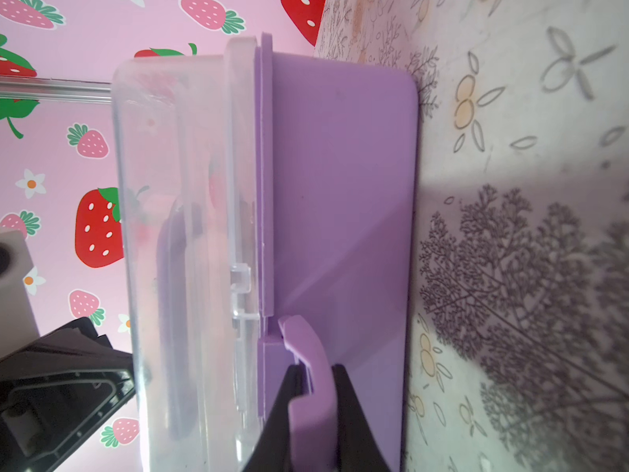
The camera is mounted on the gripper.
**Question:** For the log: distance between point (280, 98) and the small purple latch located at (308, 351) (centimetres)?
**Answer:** It's about 8.4 cm.

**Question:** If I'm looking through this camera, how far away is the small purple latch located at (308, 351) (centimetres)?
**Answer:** 8.6 cm, roughly.

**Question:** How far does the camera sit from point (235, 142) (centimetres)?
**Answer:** Maybe 9.5 cm.

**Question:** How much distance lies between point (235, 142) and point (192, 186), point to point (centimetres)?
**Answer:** Somewhere around 2.3 cm.

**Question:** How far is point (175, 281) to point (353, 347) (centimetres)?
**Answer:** I'd say 8.0 cm.

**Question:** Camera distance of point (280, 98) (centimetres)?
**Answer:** It's roughly 9.8 cm from the lens.

